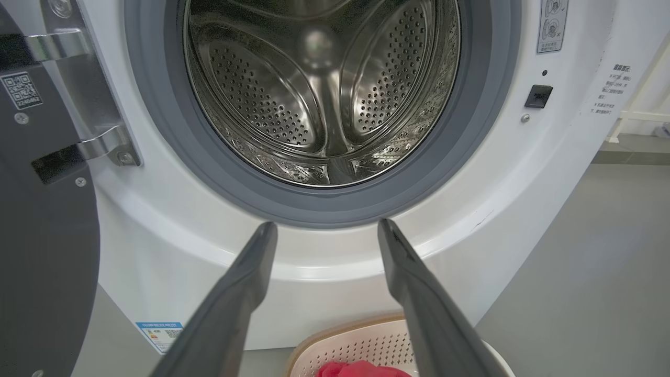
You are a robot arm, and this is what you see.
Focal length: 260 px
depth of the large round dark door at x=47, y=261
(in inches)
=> 6.5 in
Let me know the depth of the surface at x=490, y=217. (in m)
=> 0.299 m
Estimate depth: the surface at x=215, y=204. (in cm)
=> 26.5 cm
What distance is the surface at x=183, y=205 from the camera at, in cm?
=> 26.0 cm
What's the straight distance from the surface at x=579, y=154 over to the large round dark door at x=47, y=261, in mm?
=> 467 mm
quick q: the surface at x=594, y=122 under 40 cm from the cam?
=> yes
